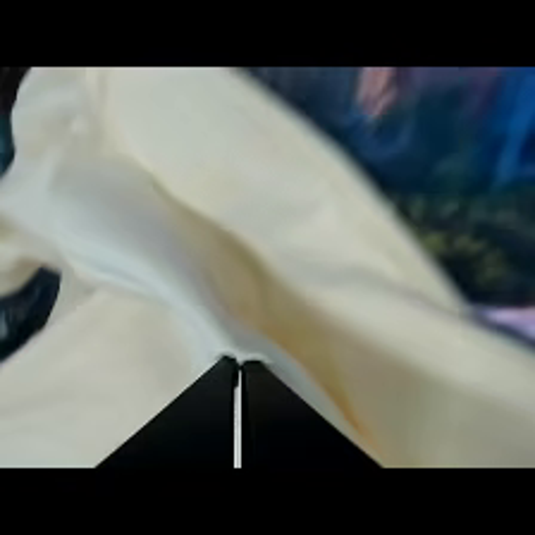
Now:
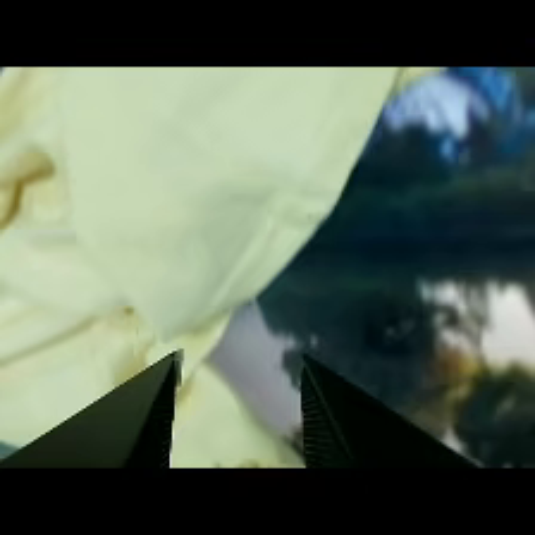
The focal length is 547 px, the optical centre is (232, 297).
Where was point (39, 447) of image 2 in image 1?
on the gripper
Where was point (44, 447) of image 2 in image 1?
on the gripper
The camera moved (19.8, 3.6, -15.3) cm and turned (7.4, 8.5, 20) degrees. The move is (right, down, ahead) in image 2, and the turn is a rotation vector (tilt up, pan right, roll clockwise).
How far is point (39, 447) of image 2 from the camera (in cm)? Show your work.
In image 1: it moves with the camera, so can't triangulate
Depth ≈ 14.3 cm
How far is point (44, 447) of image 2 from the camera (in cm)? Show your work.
In image 1: it moves with the camera, so can't triangulate
Depth ≈ 14.3 cm
